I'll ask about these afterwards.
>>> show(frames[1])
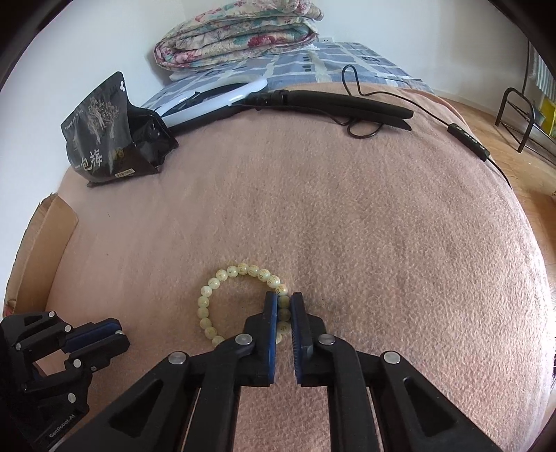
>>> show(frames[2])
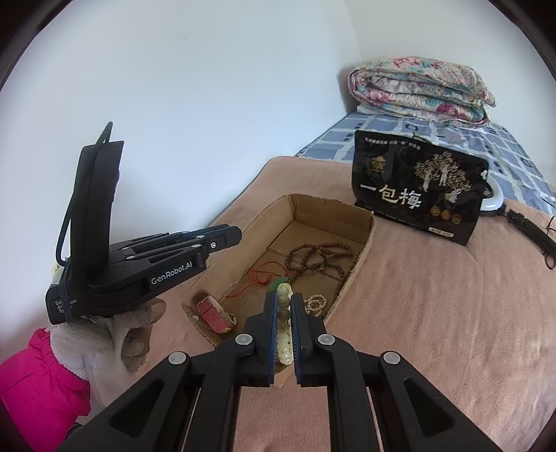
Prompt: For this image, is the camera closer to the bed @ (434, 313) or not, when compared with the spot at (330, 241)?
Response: yes

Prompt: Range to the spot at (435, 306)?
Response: roughly 22.1 centimetres

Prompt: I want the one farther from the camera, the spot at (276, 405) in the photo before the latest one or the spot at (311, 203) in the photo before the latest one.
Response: the spot at (311, 203) in the photo before the latest one

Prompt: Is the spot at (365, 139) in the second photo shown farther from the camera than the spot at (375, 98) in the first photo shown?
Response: yes

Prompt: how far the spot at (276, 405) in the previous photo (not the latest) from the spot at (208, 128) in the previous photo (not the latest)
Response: roughly 33.0 centimetres

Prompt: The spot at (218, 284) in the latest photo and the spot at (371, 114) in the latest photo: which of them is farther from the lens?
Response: the spot at (371, 114) in the latest photo

